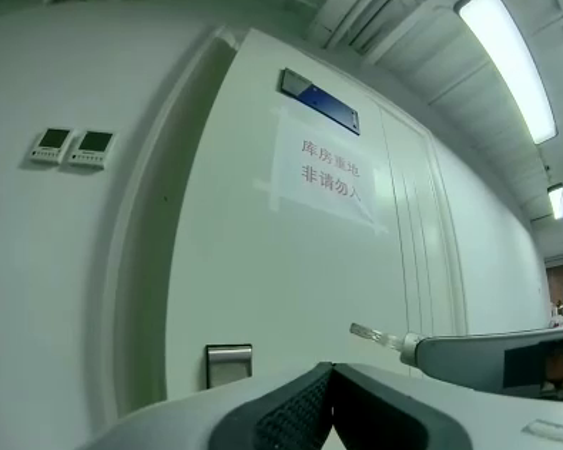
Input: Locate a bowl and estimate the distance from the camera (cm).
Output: I can't spot any bowl.
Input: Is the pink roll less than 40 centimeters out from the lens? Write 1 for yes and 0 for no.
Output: I can't answer that: there isn't a pink roll in the photo.
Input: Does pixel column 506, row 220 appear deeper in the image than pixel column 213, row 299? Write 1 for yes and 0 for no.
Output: 1
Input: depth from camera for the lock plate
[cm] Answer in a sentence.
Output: The lock plate appears at a camera distance of 28.3 centimeters.
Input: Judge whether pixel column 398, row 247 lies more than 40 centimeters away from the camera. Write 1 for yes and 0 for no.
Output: 1
